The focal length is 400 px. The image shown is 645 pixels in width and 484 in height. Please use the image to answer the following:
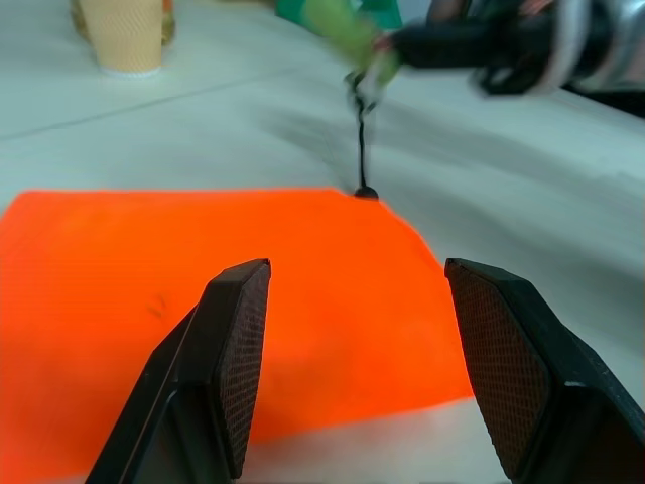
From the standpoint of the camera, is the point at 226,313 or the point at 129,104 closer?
the point at 226,313

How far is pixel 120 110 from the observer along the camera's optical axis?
0.317 meters

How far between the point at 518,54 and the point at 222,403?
242mm

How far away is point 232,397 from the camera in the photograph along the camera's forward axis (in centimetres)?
6.8

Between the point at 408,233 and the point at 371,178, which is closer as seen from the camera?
the point at 408,233

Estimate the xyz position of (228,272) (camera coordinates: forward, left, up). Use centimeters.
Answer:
(8.7, 2.1, -0.6)

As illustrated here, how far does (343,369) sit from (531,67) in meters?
0.197

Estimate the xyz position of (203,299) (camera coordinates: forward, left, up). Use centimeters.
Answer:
(7.6, 2.3, -1.1)

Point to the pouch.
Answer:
[151,262]

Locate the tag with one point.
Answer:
(338, 26)

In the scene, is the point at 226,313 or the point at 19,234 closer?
the point at 226,313

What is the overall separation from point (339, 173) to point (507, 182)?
15.8 centimetres

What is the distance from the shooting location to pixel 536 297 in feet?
0.241

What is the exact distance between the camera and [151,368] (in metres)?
0.065

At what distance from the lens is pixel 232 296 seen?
0.076 metres

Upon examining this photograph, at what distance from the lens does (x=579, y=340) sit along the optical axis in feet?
0.217

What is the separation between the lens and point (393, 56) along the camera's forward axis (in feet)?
0.781

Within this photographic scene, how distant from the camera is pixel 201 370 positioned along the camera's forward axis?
0.061 metres

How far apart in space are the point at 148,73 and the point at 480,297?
39.2cm
